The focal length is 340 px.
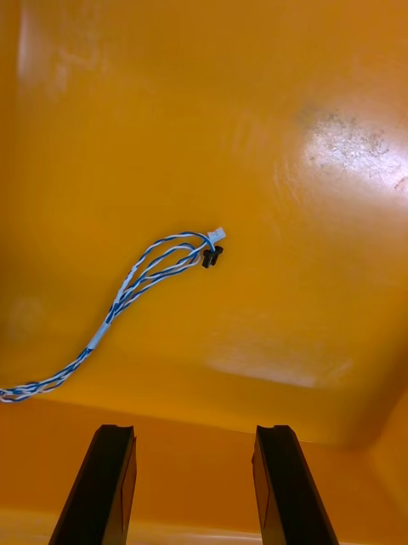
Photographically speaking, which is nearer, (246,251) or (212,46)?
(212,46)

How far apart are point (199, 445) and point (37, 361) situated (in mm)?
115

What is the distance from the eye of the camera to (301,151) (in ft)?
0.563

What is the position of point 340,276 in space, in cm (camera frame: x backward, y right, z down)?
(-20.0, 8.6, 0.2)

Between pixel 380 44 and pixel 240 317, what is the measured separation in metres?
0.155

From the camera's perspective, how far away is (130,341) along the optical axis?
0.661ft

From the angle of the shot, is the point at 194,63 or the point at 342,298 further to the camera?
the point at 342,298

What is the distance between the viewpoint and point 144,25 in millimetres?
146

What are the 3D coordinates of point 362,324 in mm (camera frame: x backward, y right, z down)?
(-215, 107, 34)

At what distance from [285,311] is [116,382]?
11.5cm

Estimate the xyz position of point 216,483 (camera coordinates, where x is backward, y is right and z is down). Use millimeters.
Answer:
(-199, 12, 126)

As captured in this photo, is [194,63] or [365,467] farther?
[365,467]

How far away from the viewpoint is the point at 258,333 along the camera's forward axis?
209 millimetres

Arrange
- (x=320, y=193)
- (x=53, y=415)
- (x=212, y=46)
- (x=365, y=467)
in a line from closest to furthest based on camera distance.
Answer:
(x=212, y=46) < (x=320, y=193) < (x=53, y=415) < (x=365, y=467)

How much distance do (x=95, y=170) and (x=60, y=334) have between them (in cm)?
9.6

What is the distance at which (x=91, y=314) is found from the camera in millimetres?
193

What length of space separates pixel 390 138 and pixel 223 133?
8.9 cm

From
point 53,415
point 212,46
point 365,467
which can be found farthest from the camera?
point 365,467

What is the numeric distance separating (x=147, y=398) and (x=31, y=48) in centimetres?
19.9

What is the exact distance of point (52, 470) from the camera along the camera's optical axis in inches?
6.97

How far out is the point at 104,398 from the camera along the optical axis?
8.49 inches

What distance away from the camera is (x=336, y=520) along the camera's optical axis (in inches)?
7.84

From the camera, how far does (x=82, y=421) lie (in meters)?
0.209
